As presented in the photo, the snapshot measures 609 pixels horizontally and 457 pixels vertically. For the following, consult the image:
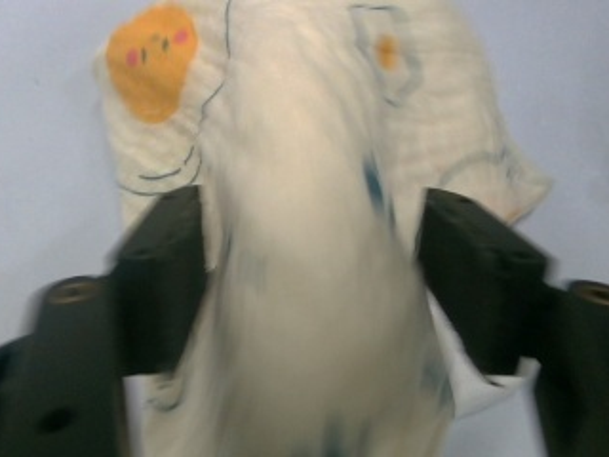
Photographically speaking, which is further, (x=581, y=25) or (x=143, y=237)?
(x=581, y=25)

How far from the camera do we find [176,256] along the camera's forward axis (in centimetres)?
7.8

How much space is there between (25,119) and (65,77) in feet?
0.07

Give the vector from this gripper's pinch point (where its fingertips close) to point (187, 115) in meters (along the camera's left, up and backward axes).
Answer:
(0.041, 0.037, -0.014)

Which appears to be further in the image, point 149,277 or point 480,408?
point 480,408

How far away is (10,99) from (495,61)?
7.80 inches

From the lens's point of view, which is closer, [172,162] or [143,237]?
[143,237]

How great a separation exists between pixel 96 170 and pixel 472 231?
125 mm

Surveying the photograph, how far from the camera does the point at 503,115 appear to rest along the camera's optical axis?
0.586 ft

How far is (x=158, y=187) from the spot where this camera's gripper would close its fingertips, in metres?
0.06

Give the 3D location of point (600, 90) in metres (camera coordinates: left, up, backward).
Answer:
(-0.134, 0.063, -0.192)

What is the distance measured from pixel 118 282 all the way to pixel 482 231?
0.07m

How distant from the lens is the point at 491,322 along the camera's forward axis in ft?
0.24

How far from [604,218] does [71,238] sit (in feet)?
0.67

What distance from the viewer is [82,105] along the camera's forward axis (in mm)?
149

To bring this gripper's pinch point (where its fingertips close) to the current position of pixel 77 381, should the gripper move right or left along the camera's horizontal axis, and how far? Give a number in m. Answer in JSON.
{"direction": "left", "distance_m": 0.035}

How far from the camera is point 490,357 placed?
0.08m

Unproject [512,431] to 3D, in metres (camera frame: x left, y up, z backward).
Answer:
(-0.070, -0.069, -0.142)

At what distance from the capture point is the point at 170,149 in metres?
0.13

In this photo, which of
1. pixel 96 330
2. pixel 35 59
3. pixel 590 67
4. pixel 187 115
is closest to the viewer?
pixel 96 330

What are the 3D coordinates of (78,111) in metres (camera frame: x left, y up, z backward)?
(0.083, 0.043, -0.148)

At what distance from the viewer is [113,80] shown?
0.15 meters

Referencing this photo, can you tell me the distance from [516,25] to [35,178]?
0.21 metres

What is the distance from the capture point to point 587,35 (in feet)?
0.66

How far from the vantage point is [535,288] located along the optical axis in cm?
7.4

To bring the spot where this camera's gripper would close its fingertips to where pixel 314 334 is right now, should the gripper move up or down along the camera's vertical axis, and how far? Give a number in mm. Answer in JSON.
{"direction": "down", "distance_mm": 20}

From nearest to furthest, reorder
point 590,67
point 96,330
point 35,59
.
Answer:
point 96,330, point 35,59, point 590,67
